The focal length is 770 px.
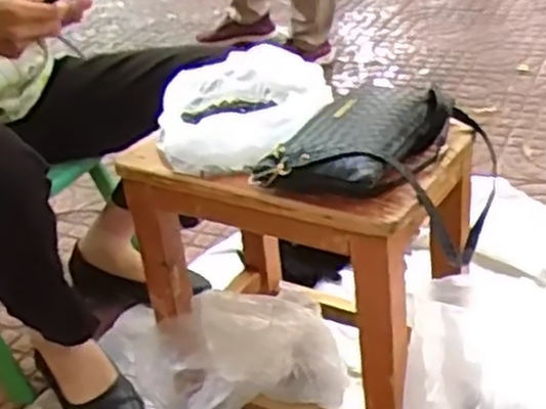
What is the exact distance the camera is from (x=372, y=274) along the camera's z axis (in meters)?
0.693

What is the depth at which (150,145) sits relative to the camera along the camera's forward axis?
80.4 cm

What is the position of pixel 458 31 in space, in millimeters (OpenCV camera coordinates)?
(480, -450, 1985)

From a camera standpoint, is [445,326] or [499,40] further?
[499,40]

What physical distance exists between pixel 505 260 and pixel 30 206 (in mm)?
673

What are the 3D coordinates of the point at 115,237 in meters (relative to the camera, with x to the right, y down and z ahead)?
(-0.234, 0.049, 1.161)

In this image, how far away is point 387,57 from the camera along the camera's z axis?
1891 millimetres

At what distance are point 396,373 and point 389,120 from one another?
24.3cm

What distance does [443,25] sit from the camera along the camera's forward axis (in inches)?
79.67

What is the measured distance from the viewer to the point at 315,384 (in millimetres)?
858

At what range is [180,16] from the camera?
2281mm

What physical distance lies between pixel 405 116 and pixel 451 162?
0.066m

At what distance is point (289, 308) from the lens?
0.848 metres

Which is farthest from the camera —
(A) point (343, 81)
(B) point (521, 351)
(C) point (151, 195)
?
(A) point (343, 81)

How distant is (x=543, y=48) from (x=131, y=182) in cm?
137.3

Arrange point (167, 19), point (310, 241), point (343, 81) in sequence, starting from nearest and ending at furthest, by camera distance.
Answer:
point (310, 241)
point (343, 81)
point (167, 19)

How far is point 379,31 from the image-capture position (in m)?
2.051

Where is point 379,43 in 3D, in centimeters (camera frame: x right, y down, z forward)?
(27.2, -41.3, 196.8)

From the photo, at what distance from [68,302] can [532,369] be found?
0.580 meters

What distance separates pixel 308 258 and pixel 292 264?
0.085ft

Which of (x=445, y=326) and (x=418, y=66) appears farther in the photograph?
(x=418, y=66)

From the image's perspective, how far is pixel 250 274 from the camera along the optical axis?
1.048 metres

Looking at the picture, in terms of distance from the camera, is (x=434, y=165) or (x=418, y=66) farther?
(x=418, y=66)
